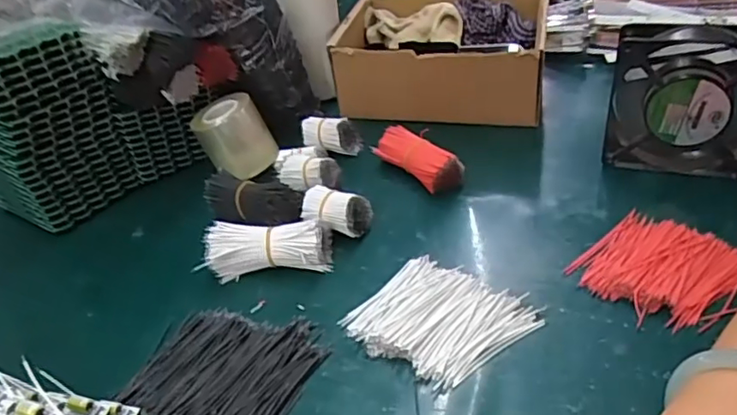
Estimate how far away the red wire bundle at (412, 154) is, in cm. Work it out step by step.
Edge pixels: (383, 132), (459, 185)
Real span ≈ 8.5 cm
Span in pixels = √((459 - 383)² + (185 - 132)²) = 93 px
Focal length ≈ 580 px
Distance = focal length · real span / span in pixels = 580 · 8.5 / 93 = 53.0 cm
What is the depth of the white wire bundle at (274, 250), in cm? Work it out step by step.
Edge pixels: (204, 253), (332, 251)
Real span ≈ 9.9 cm
Span in pixels = √((332 - 204)² + (253 - 251)²) = 128 px
Distance = focal length · real span / span in pixels = 580 · 9.9 / 128 = 44.9 cm
